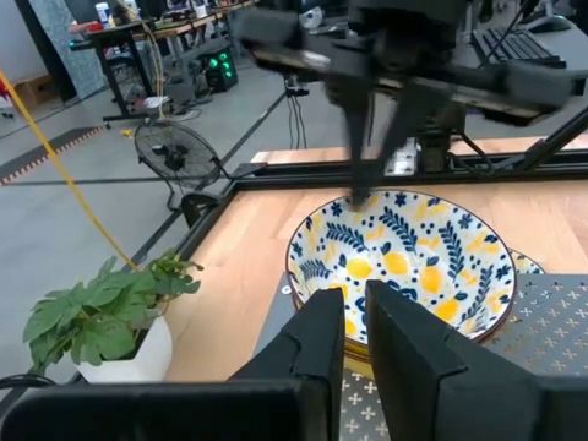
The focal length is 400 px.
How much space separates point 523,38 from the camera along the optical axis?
3.364ft

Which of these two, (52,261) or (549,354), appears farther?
(52,261)

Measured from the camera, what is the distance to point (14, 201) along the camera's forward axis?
125.10 inches

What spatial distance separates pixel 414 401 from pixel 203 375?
0.41 metres

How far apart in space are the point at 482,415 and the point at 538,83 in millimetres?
208

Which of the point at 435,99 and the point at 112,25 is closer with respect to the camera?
the point at 435,99

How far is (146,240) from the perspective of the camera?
231.1cm

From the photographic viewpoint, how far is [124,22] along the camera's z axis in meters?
3.75

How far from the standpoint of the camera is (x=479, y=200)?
60.3cm

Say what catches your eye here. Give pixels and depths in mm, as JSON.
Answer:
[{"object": "patterned bowl", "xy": [403, 262], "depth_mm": 249}]

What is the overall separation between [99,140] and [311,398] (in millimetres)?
4582

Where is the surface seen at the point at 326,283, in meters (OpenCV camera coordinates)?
(0.020, 0.038, 0.239)

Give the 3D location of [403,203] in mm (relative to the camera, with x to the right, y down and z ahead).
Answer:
(70, -11, 249)

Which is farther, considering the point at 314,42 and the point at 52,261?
the point at 52,261

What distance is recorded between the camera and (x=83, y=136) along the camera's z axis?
4.33 meters

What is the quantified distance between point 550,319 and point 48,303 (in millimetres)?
404

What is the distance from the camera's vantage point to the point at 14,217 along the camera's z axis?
114.73 inches

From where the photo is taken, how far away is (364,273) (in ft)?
0.82
